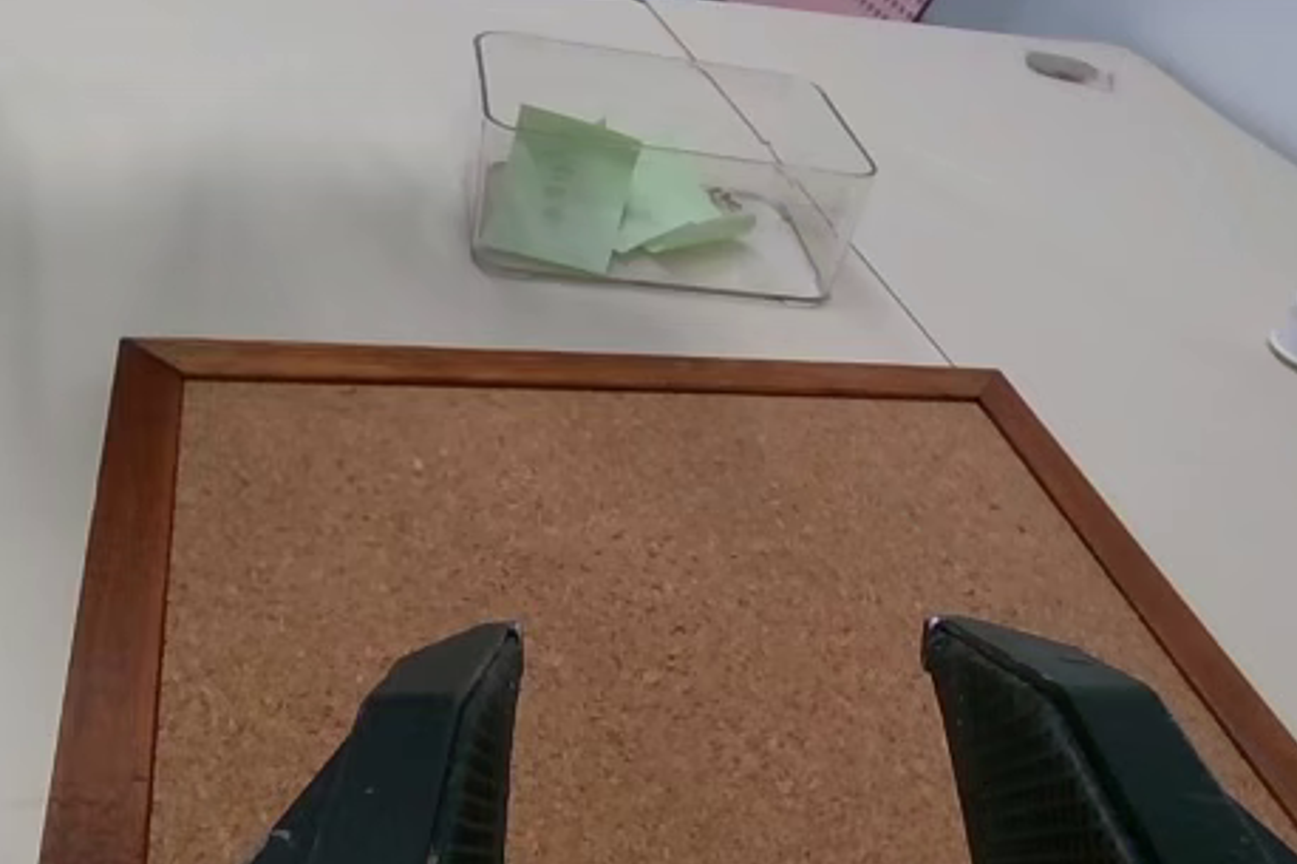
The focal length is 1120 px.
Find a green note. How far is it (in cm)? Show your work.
Pixel: (562, 179)
Edges: (540, 262), (578, 120)
Span in pixels = √((578 - 540)² + (262 - 120)²) = 147 px
Real span ≈ 5.4 cm
Distance = focal length · real span / span in pixels = 1120 · 5.4 / 147 = 41.1 cm
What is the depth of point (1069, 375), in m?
0.439
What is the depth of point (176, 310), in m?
0.344
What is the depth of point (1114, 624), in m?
0.313
